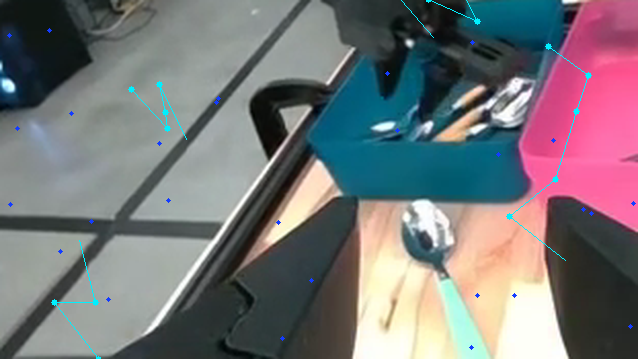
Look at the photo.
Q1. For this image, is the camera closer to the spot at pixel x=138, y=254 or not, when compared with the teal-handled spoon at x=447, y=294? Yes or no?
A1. No

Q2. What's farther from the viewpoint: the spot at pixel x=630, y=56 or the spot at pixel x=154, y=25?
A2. The spot at pixel x=154, y=25, I'd say.

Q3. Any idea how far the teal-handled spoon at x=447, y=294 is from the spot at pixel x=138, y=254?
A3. About 1758 millimeters apart.

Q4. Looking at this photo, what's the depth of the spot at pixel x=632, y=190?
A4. The camera is 425 millimeters from the spot at pixel x=632, y=190.

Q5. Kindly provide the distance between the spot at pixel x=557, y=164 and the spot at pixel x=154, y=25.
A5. 3516 millimeters

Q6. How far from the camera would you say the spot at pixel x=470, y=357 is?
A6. Close to 414 millimeters.

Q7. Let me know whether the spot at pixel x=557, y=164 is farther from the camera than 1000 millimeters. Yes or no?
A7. No

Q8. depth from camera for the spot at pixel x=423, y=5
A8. 468 millimeters, roughly.

